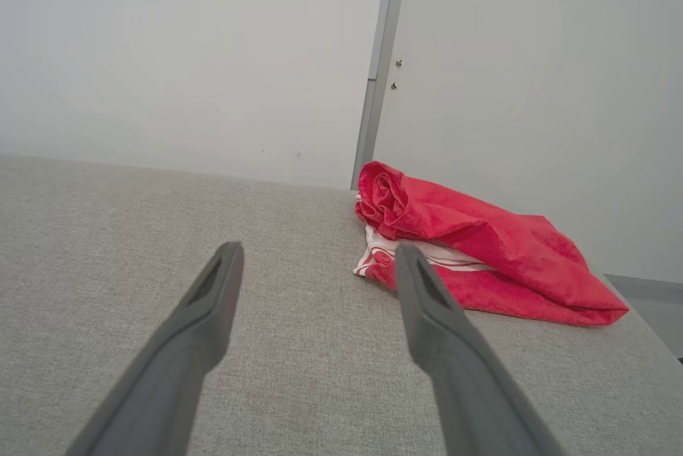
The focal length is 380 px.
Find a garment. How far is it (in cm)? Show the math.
Pixel: (486, 250)
Opposite edges: (357, 216), (625, 305)
Size in pixels = sqrt((625 - 357)**2 + (305 - 216)**2) = 282 px
Real size ~ 23.1 cm
Distance from the camera = focal length * real size / size in pixels = 380 * 23.1 / 282 = 31.1 cm
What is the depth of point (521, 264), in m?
0.305
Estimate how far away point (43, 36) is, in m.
0.520
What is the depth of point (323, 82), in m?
0.564
